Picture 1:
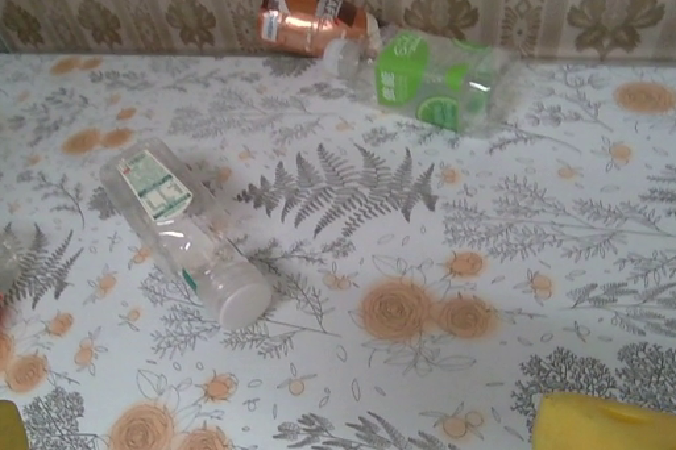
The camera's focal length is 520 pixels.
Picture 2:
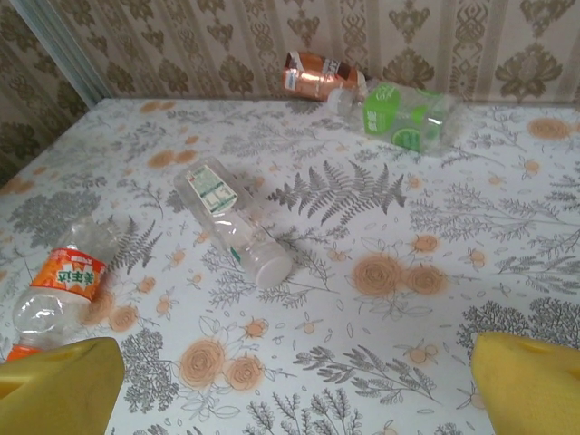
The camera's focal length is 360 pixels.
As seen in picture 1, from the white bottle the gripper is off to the left.
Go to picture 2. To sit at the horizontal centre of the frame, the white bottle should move left.
